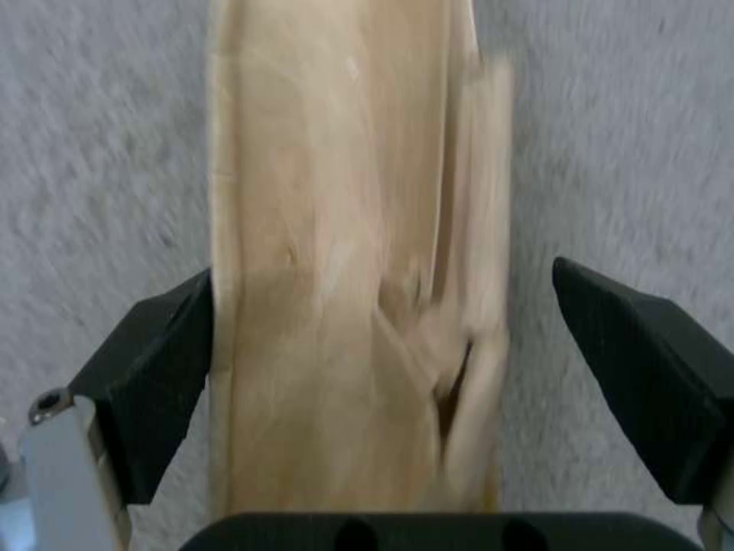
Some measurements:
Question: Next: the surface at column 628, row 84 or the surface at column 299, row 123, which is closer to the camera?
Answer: The surface at column 299, row 123

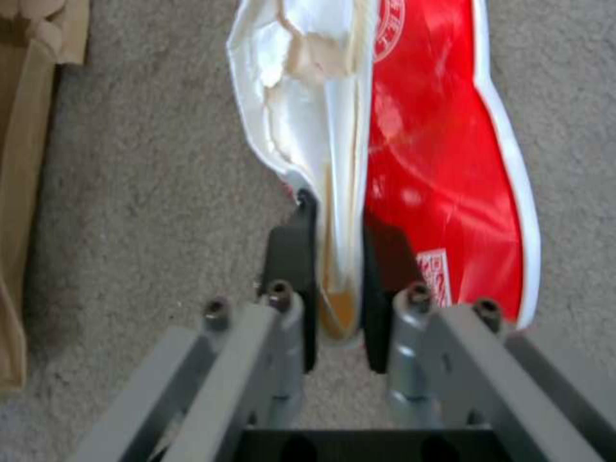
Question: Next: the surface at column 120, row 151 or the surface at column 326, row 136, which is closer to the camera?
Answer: The surface at column 326, row 136

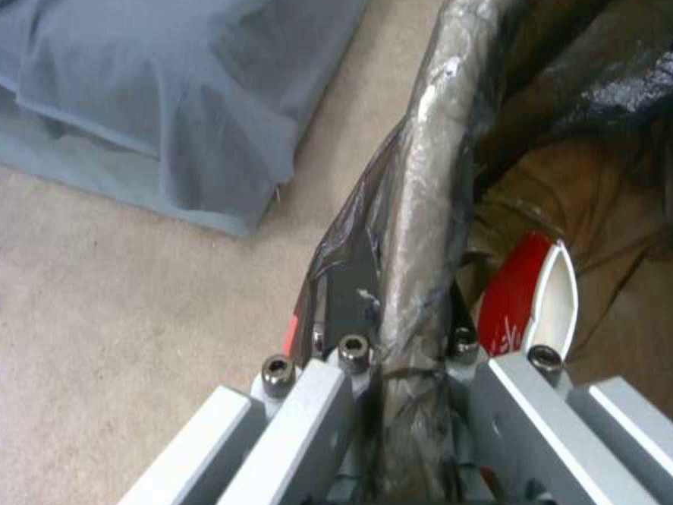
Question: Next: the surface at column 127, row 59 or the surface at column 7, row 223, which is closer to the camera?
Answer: The surface at column 127, row 59

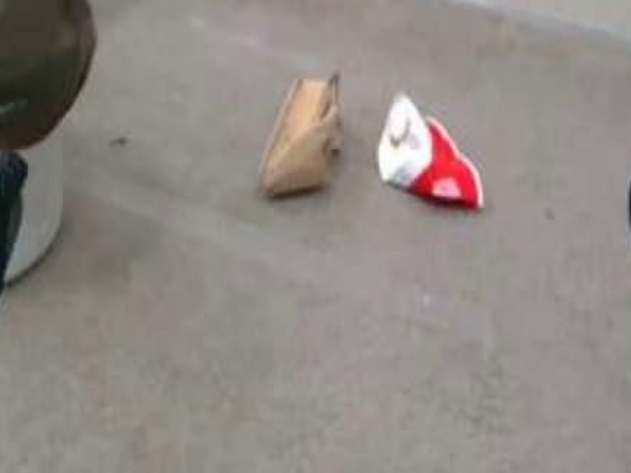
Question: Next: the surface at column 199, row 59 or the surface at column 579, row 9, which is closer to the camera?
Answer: The surface at column 199, row 59

